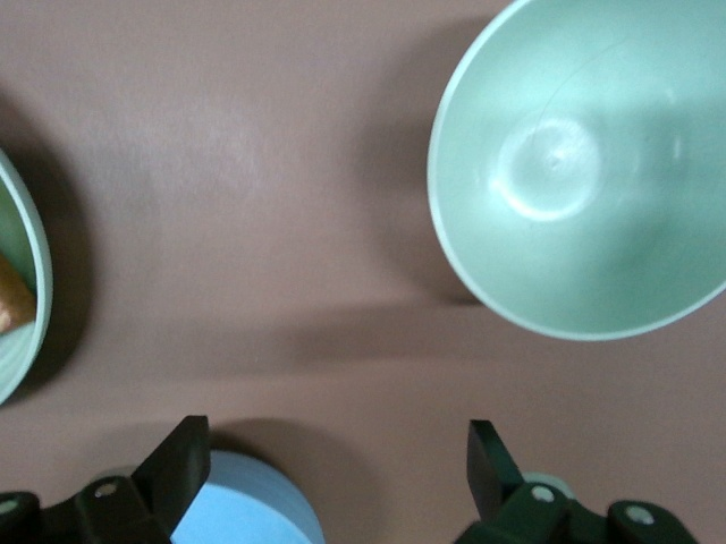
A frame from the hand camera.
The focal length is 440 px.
pixel [108, 408] z distance from camera:
24.7cm.
depth at pixel [301, 70]:
19.9cm.
nearer the camera, pixel [141, 274] or pixel [663, 266]:
Pixel [663, 266].
distance from camera to pixel [349, 241]:
22.0cm.
camera range to pixel [343, 236]:
22.0cm.
